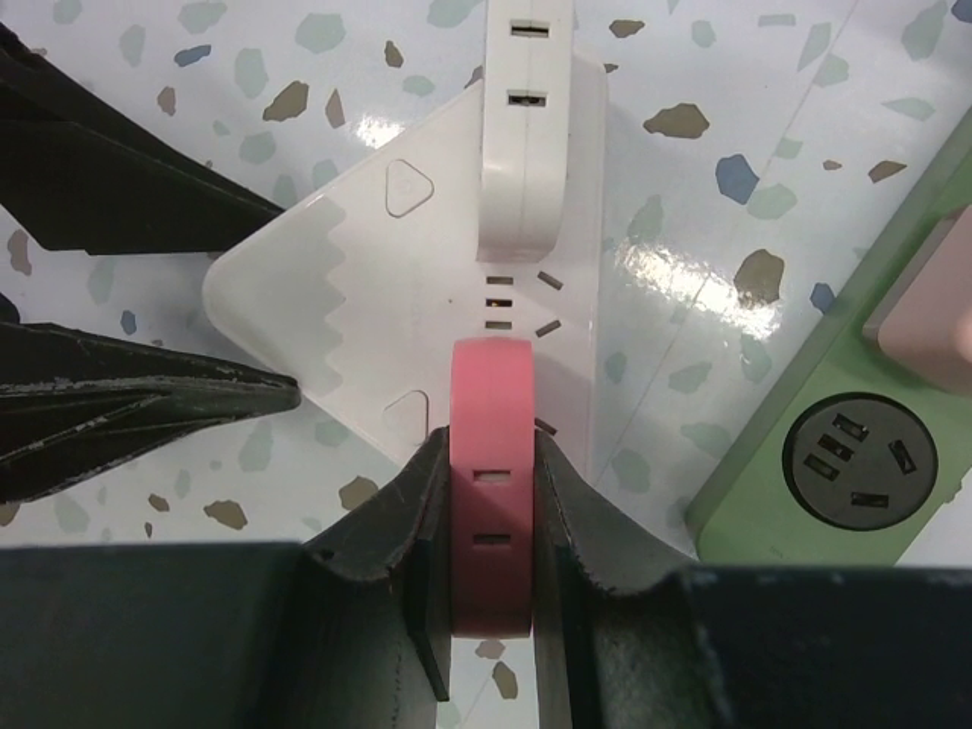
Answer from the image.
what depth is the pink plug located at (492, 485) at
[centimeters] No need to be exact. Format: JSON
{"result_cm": 11}
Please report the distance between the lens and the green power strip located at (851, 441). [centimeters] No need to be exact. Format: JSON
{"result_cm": 15}
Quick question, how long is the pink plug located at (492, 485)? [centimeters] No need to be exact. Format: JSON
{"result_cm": 6}
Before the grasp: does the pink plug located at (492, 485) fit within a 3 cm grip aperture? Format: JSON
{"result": true}
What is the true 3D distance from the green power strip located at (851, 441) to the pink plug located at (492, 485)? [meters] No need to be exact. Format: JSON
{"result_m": 0.10}
